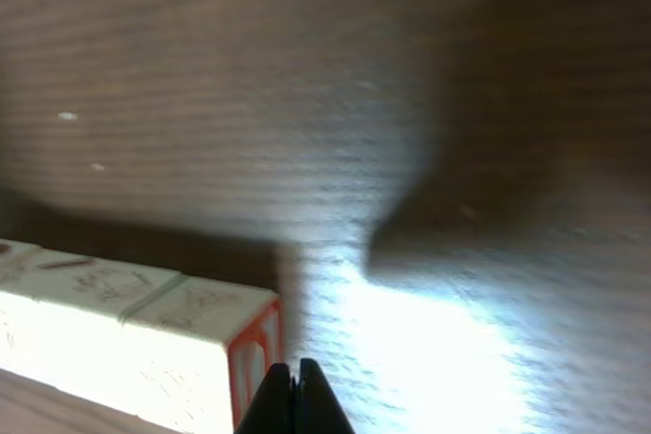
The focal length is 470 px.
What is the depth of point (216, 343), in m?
0.10
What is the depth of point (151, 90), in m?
0.12
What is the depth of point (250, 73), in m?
0.11
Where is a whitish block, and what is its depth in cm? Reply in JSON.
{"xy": [200, 350], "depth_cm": 10.6}
